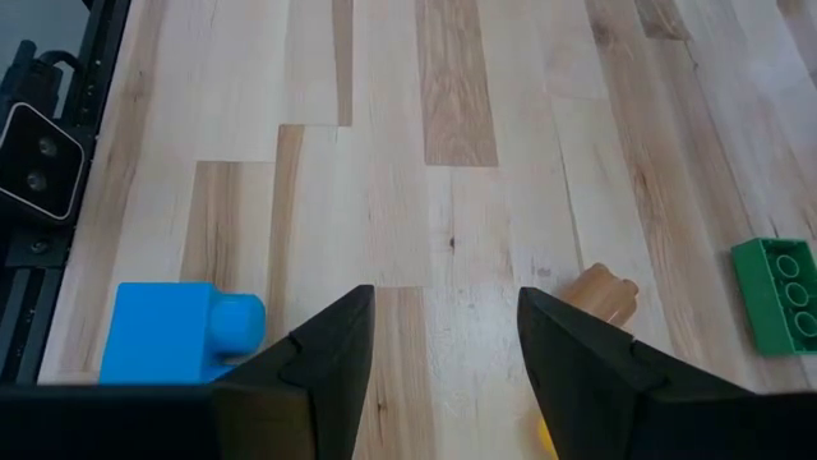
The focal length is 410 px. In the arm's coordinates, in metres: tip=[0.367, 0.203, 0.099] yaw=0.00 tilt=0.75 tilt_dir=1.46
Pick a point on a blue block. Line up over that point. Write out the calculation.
Blue block: pixel (183, 325)
Going straight down, the gripper lands at: (406, 349)
Gap right in the image ≈ -0.098 m
Gap up in the image ≈ 0.004 m
Image right, in the arm's axes = (cos(yaw), sin(yaw)) = (cos(0.00), sin(0.00)) = (1.000, 0.000)
Image up, in the arm's axes = (-sin(yaw), cos(yaw)) = (0.000, 1.000)
Move = gap right × image right + gap up × image up = -0.098 × (1.000, 0.000) + 0.004 × (0.000, 1.000) = (-0.098, 0.004) m
Goal = tip + move = (0.367, 0.203) + (-0.098, 0.004) = (0.269, 0.207) m
Distance to move = √((-0.098)² + 0.004²) = 0.098 m
Lined up to begin with (within 0.02 m)? 0.098 ≥ 0.02, so no
